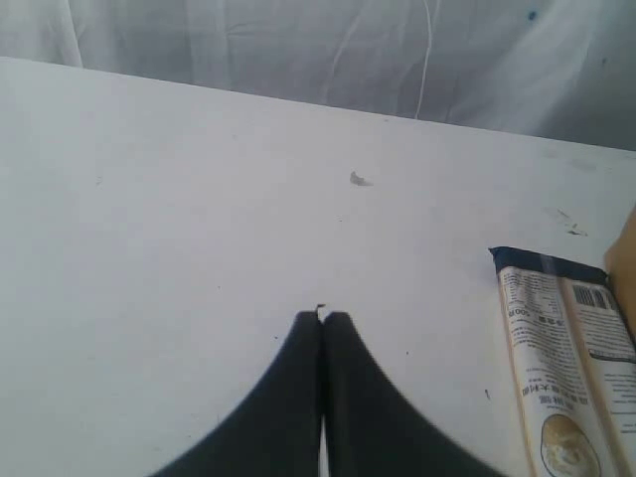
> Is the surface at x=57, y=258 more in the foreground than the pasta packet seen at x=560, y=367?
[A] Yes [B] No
B
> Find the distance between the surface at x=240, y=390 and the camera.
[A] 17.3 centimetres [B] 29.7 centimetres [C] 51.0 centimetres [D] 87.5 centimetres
B
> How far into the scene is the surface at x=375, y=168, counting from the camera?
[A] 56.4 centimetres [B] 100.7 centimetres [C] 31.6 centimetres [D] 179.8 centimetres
A
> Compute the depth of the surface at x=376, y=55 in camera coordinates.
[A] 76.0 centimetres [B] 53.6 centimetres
A
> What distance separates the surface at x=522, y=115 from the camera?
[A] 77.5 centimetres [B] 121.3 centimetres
A
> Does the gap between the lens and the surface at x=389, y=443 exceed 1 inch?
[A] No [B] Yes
B
